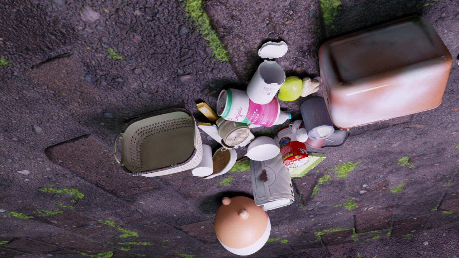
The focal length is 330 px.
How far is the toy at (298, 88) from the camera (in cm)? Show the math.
Endpoints: (281, 86), (318, 90)
Physical span ≈ 10.4 cm
Span in the image = √((318 - 281)² + (90 - 86)²) = 37 px
Depth = focal length × physical span / span in the image = 330 × 10.4 / 37 = 92.8 cm
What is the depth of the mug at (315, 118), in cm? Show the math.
Endpoints: (309, 98), (323, 138)
Physical span ≈ 12.9 cm
Span in the image = √((323 - 309)² + (138 - 98)²) = 42 px
Depth = focal length × physical span / span in the image = 330 × 12.9 / 42 = 101.4 cm
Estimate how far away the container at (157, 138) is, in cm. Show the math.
Endpoints: (113, 143), (202, 143)
Physical span ≈ 26.6 cm
Span in the image = 202 - 113 = 89 px
Depth = focal length × physical span / span in the image = 330 × 26.6 / 89 = 98.6 cm
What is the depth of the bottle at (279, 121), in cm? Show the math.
Endpoints: (252, 128), (288, 112)
Physical span ≈ 12.3 cm
Span in the image = √((288 - 252)² + (128 - 112)²) = 39 px
Depth = focal length × physical span / span in the image = 330 × 12.3 / 39 = 104.1 cm
